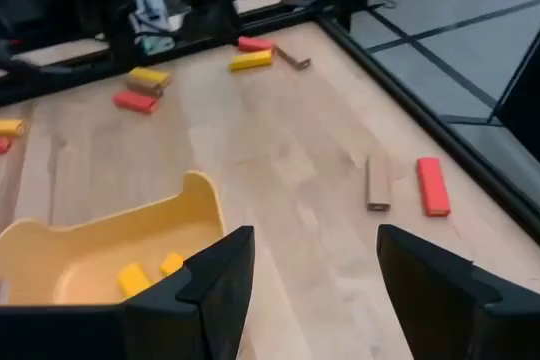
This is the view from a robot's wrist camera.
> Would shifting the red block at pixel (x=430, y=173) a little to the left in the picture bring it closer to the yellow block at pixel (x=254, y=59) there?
yes
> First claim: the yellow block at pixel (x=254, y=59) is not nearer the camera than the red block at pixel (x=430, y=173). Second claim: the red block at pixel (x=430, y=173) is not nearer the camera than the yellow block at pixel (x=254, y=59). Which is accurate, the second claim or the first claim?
the first claim
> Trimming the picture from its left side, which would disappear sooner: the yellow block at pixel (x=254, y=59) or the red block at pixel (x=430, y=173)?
the yellow block
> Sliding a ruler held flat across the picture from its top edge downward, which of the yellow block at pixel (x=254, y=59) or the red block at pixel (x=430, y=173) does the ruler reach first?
the yellow block
